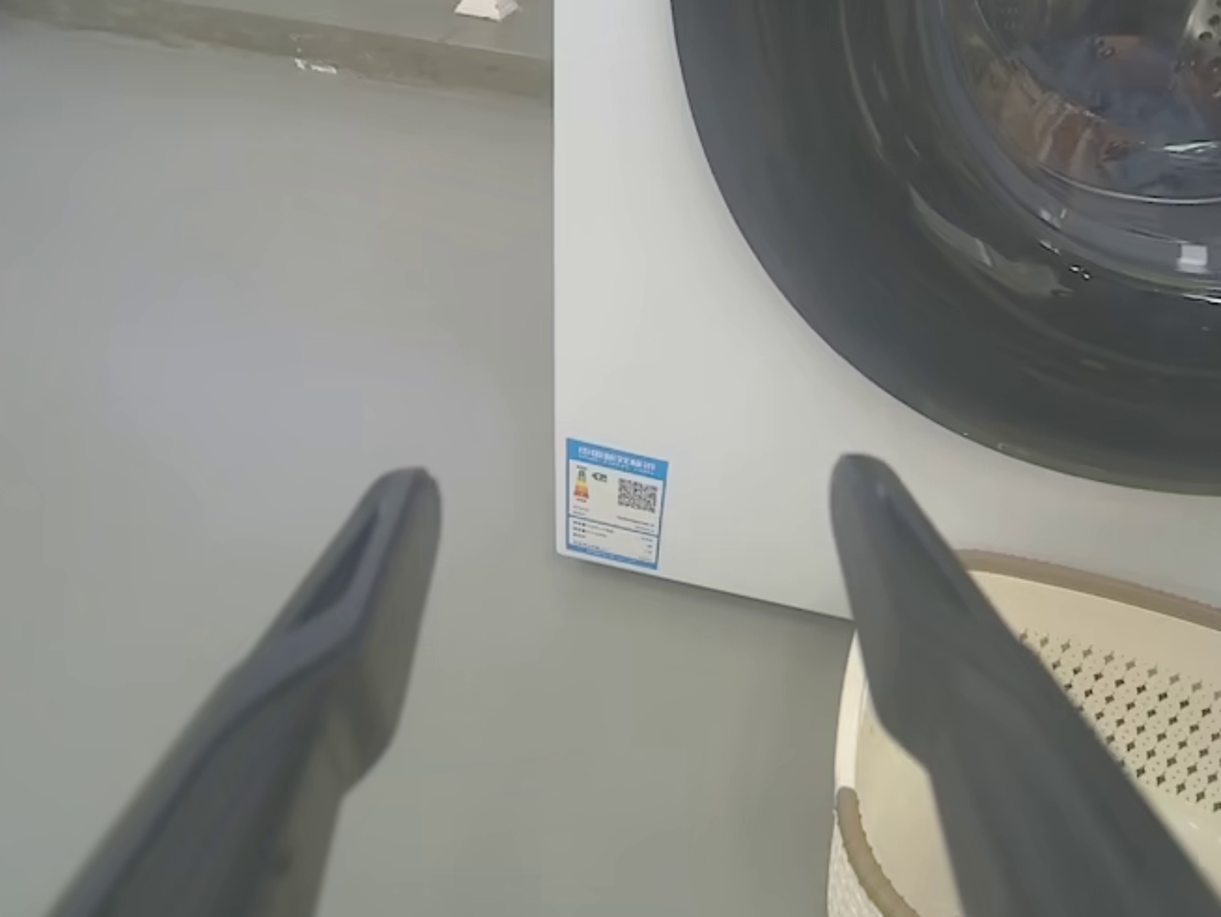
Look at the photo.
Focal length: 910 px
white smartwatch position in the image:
no white smartwatch in view
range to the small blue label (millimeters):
605
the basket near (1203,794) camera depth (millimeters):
553
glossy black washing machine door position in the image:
(811,137)
